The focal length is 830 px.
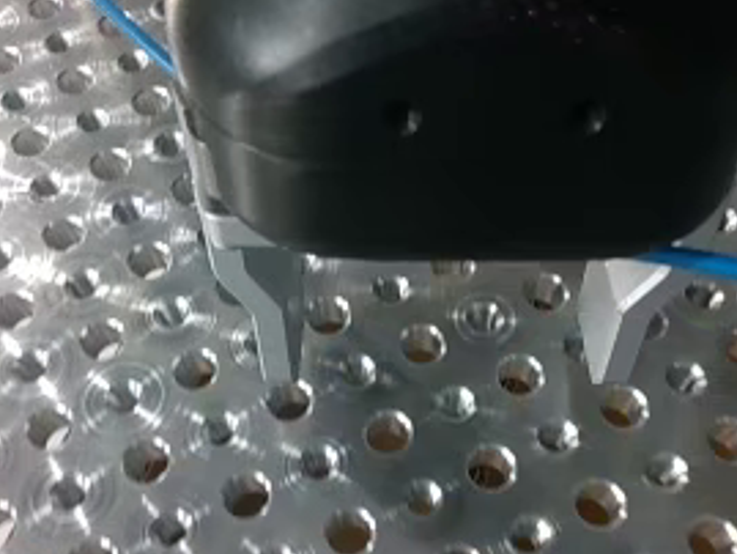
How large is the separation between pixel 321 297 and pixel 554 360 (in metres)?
0.049

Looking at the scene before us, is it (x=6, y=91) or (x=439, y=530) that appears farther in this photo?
(x=6, y=91)

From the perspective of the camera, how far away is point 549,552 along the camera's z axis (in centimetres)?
14.3

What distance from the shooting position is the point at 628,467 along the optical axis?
0.494 feet

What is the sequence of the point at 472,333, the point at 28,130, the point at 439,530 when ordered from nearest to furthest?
the point at 439,530
the point at 472,333
the point at 28,130

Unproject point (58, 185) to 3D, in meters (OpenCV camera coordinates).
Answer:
(-0.069, -0.020, 0.188)

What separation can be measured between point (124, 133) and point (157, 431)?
75mm

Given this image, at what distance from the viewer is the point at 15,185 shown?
0.188m

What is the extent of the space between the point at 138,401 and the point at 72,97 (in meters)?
0.082

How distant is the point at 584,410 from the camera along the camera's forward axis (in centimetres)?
15.7

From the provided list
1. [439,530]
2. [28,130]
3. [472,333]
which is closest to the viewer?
[439,530]

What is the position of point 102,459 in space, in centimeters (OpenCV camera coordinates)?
(-4.9, 3.4, 15.4)

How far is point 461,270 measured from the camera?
174 mm

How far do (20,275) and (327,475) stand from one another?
0.078 metres

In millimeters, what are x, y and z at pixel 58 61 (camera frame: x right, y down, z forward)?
(-75, -52, 208)

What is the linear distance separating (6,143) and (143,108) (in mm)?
32

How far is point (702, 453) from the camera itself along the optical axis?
0.152 m

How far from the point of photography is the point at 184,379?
164mm

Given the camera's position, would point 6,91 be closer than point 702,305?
No

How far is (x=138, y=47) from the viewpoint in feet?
0.686

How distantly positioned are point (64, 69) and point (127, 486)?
0.354 feet

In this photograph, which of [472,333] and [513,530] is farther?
[472,333]

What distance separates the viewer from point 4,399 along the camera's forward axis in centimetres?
16.1
